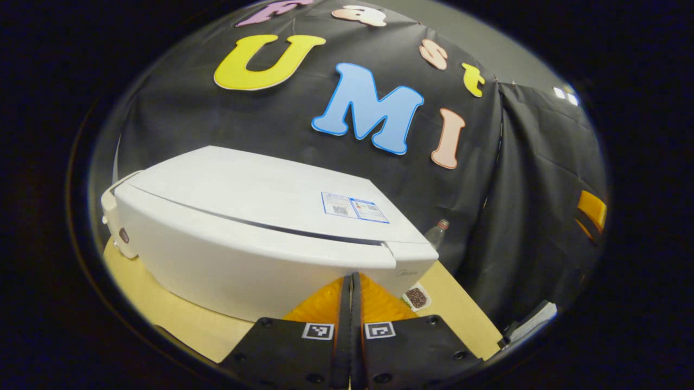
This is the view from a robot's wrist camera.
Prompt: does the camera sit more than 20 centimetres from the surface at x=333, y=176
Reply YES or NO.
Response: YES.

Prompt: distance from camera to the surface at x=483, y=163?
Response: Around 70.1 centimetres.

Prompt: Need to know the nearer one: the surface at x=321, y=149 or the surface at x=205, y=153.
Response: The surface at x=205, y=153.

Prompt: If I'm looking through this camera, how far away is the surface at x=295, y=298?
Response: Around 15.4 centimetres.

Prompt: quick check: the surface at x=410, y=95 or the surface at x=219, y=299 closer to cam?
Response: The surface at x=219, y=299.

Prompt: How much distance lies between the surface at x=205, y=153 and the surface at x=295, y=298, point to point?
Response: Around 34.0 centimetres.

